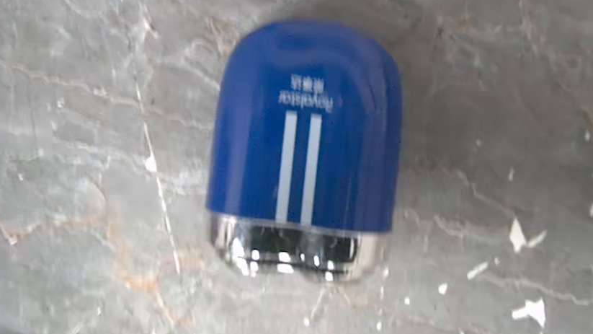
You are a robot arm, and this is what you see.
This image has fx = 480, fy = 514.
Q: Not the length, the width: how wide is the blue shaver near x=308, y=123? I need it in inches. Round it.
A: 2 inches.
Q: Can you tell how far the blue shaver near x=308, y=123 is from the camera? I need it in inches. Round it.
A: 5 inches.
